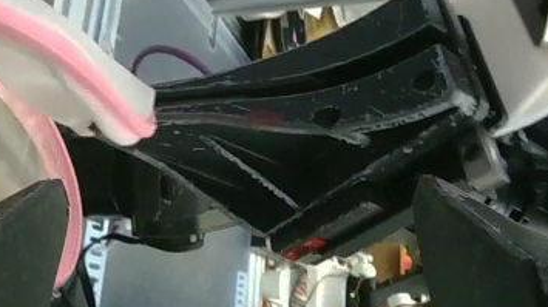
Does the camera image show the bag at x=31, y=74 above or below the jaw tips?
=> above
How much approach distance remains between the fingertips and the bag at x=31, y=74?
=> 45 millimeters
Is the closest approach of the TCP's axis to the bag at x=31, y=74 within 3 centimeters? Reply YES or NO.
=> NO
